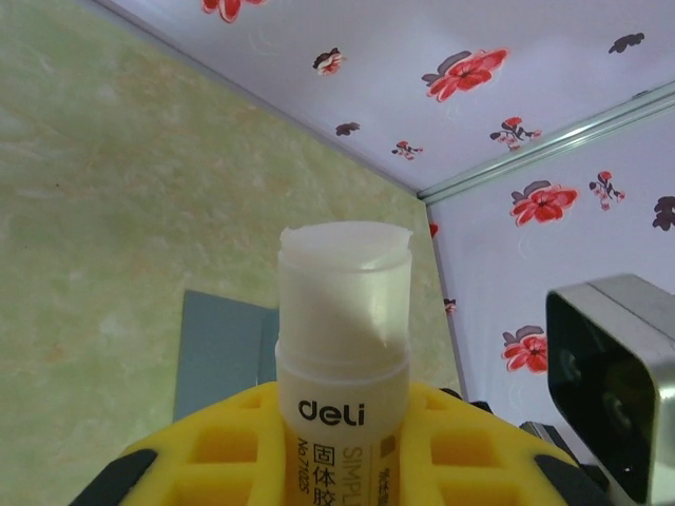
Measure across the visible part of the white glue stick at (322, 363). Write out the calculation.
Real size ~ 2.2 cm
Edges: (276, 362), (408, 365)
Size in the image = sqrt((408 - 276)**2 + (365 - 362)**2) = 132 px
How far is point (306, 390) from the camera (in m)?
0.07
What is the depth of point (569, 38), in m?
0.56
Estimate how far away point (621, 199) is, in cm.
70.4
